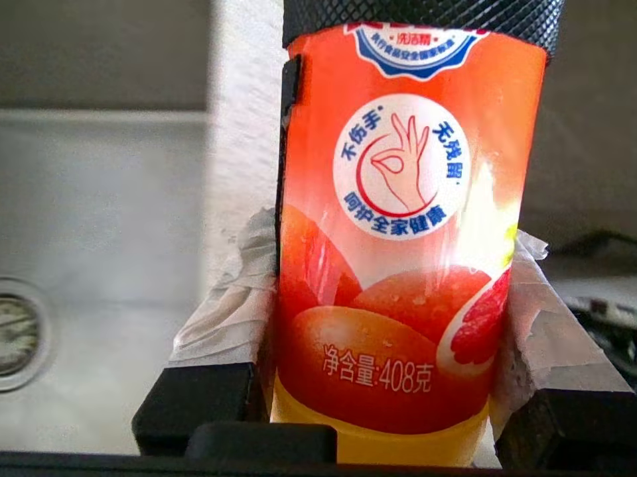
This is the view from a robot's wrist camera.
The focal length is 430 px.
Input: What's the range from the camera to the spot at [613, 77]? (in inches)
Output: 36 in
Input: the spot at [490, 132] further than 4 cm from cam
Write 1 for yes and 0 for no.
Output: 1
